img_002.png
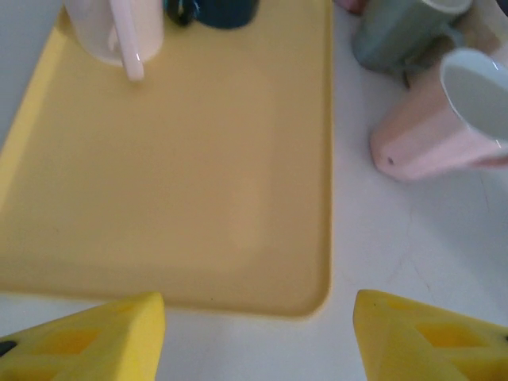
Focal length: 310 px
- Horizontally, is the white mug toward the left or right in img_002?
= left
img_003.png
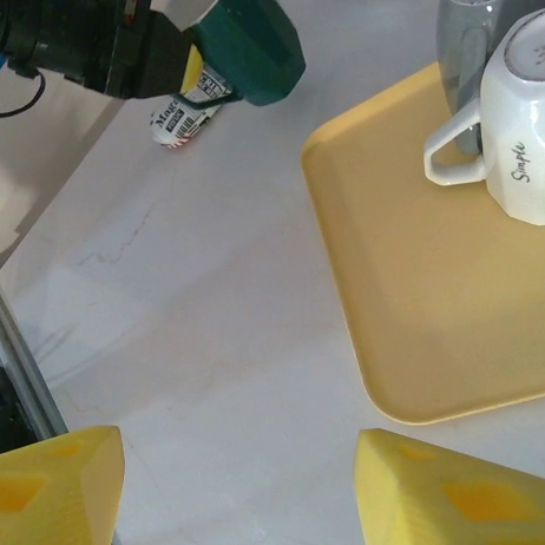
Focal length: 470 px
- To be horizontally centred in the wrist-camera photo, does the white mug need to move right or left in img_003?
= left
